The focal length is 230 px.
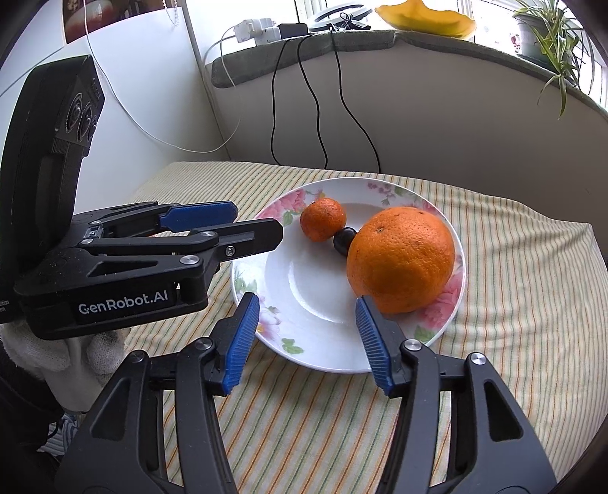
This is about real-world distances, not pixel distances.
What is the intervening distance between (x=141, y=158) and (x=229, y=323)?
1.598ft

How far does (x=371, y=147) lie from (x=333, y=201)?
286 millimetres

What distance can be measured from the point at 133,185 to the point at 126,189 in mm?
20

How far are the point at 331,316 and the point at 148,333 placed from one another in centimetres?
17.0

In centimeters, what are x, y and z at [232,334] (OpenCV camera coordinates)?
(-2.7, 3.6, 8.0)

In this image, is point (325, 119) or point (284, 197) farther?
point (325, 119)

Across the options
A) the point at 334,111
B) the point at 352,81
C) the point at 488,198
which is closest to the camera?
the point at 488,198

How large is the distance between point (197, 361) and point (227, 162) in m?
0.369

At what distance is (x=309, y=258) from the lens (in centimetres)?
20.0

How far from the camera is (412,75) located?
276mm

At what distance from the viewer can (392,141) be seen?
1.271 feet

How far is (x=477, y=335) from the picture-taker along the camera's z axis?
0.412 feet

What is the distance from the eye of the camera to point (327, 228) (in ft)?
0.618

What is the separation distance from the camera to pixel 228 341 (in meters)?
0.076

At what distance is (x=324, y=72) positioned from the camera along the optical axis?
328mm

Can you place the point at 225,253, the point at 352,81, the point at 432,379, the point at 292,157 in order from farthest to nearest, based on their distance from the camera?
the point at 292,157 → the point at 352,81 → the point at 225,253 → the point at 432,379

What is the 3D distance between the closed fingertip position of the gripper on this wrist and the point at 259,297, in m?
0.046

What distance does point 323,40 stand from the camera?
0.290m

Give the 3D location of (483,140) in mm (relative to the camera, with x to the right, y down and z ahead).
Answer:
(307, -171, 290)

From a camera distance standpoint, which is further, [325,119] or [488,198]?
[325,119]

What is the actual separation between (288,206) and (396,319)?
13.8cm

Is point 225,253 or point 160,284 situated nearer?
point 160,284

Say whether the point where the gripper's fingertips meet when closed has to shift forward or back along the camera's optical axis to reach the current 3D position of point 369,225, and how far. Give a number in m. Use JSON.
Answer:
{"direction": "forward", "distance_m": 0.019}

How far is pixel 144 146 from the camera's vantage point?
0.386 m

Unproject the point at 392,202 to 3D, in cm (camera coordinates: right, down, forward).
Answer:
(8.1, -3.5, 20.5)

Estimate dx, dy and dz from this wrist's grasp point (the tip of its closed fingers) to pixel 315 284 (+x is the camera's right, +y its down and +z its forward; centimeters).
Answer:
(0.7, -0.2, 5.3)

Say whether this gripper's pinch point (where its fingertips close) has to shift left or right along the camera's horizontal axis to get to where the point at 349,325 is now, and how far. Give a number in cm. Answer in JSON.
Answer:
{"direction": "right", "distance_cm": 2.9}
